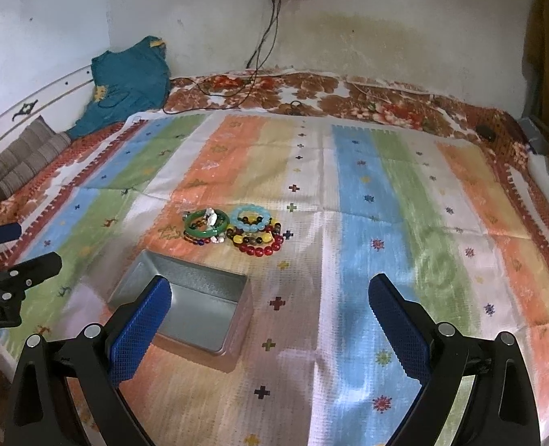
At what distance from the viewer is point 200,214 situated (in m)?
0.408

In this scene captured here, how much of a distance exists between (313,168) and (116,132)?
0.674 m

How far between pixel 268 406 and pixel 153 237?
295mm

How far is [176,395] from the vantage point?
20.2cm

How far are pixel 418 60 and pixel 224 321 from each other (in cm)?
107.6

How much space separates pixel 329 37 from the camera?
2.452ft

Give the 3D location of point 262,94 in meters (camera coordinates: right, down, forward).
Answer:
(-0.044, -0.461, 0.808)

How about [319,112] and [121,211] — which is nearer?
[121,211]

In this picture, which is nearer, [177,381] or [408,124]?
[177,381]

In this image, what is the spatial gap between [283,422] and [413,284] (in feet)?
0.811

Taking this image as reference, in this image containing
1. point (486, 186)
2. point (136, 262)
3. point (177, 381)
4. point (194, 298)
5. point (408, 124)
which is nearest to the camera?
point (177, 381)

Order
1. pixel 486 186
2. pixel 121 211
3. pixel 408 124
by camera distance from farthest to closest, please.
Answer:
pixel 408 124 → pixel 486 186 → pixel 121 211

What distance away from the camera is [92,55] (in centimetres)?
76.6

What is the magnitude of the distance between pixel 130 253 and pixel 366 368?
1.171 feet

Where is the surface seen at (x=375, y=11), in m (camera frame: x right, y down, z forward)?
(0.382, -0.785, 0.618)

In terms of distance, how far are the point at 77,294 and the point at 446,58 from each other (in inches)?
51.29

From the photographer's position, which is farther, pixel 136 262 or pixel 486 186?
pixel 486 186

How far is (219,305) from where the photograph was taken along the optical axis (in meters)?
0.288

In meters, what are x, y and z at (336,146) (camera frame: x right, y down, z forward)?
(0.150, -0.183, 0.568)

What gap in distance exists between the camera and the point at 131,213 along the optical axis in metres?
0.403

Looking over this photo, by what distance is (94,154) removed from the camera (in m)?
0.585

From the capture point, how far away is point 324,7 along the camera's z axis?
25.90 inches

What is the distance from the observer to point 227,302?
0.290 metres
